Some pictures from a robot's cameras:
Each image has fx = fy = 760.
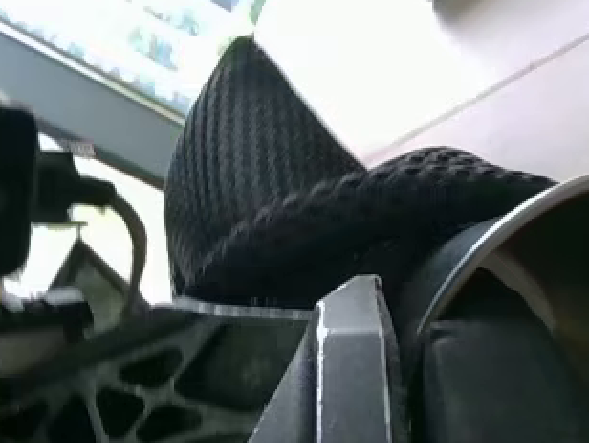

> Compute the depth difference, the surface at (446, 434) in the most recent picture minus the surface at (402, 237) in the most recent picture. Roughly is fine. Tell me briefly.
Depth difference is -4 centimetres.
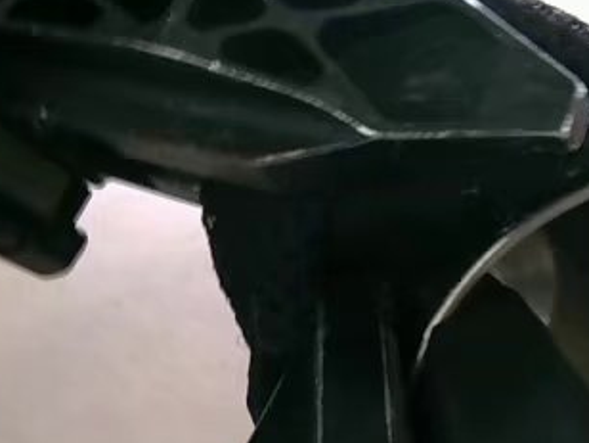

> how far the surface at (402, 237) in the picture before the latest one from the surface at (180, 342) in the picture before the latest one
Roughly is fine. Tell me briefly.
Looks like 4 centimetres.
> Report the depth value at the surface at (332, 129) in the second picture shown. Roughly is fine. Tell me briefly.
About 6 centimetres.
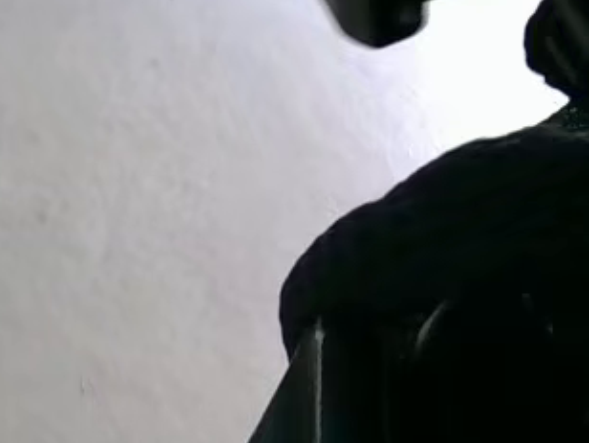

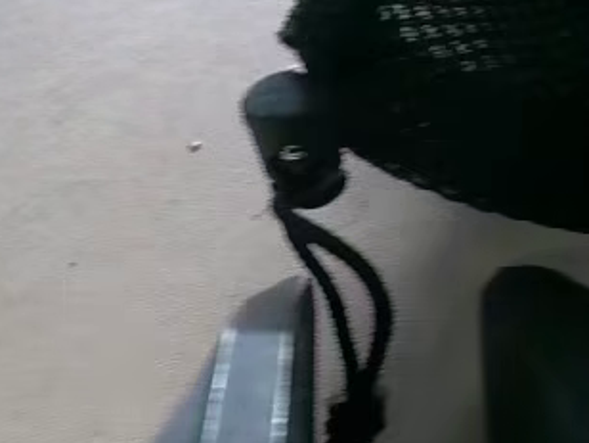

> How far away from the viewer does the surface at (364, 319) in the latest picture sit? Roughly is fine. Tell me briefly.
About 10 centimetres.
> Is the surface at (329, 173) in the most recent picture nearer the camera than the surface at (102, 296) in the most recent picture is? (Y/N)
Y
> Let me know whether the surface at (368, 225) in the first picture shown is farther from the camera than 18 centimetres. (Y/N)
N
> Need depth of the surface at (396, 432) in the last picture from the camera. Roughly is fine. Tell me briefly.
9 centimetres, roughly.
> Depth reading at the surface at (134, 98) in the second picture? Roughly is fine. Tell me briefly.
It's about 8 centimetres away.
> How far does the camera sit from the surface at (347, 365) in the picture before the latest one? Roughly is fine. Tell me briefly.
7 centimetres or so.
